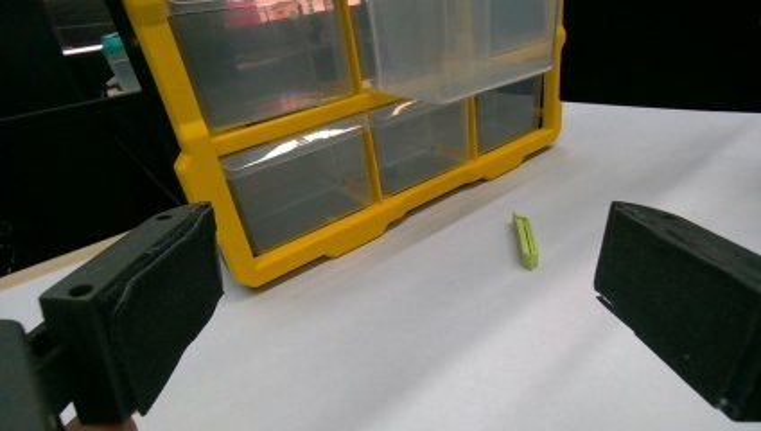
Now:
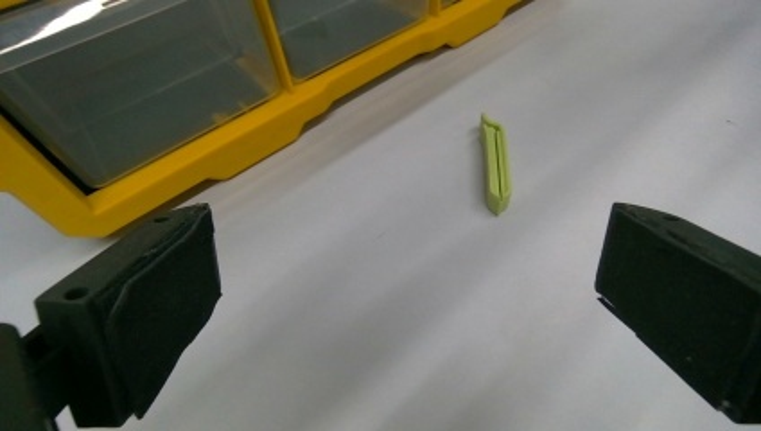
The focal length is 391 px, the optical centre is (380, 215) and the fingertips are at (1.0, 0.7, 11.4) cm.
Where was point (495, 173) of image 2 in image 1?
[525, 241]
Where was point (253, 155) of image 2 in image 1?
[354, 242]
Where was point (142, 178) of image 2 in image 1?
[285, 250]
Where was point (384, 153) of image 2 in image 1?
[446, 240]
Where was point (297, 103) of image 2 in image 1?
[384, 208]
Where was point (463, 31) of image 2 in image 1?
[494, 169]
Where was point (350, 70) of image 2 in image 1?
[419, 191]
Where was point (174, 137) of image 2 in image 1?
[305, 227]
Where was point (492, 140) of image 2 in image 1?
[521, 226]
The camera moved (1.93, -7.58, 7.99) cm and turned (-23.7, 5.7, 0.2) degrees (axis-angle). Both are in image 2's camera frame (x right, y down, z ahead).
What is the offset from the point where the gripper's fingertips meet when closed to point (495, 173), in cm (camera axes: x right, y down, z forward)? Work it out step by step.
Match in image 1: (525, 241)
Lens distortion: small
Corrected for the turn = (525, 241) rotated by (23.7, -5.7, -0.2) degrees = (489, 75)
Parallax in y = 75 - 173 = -98 px
Pixels from centre = 75 - 215 = -140 px
Depth = (focal length × move down - pixels from centre × move ahead) / parallax = (391 × (-7.58) - (-140) × 7.99) / (-98) = (-2963.78 - (-1118.6)) / (-98) = -1845.18 / (-98) = 18.8 cm
Right of the camera = (x - centre x) × depth / focal length = (495 - 380) × 18.8 / 391 = 5.5 cm
Down from the camera = (y - centre y) × depth / focal length = (173 - 215) × 18.8 / 391 = -2.0 cm
Offset = (right, down, depth) - fingertips = (5.5, -2.0, 18.8) - (1.0, 0.7, 11.4) = (4.5, -2.7, 7.4) cm
Between the fingers? no
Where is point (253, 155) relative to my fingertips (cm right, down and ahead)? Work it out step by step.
Match in image 1: (354, 242)
Lens distortion: small
Corrected for the turn = (354, 242) rotated by (23.7, -5.7, -0.2) degrees = (311, 74)
Parallax in y = 74 - 155 = -81 px
Pixels from centre = 74 - 215 = -141 px
Depth = (focal length × move down - pixels from centre × move ahead) / parallax = (391 × (-7.58) - (-141) × 7.99) / (-81) = (-2963.78 - (-1126.59)) / (-81) = -1837.19 / (-81) = 22.7 cm
Right of the camera = (x - centre x) × depth / focal length = (253 - 380) × 22.7 / 391 = -7.4 cm
Down from the camera = (y - centre y) × depth / focal length = (155 - 215) × 22.7 / 391 = -3.5 cm
Offset = (right, down, depth) - fingertips = (-7.4, -3.5, 22.7) - (1.0, 0.7, 11.4) = (-8.4, -4.2, 11.3) cm
Between the fingers? no
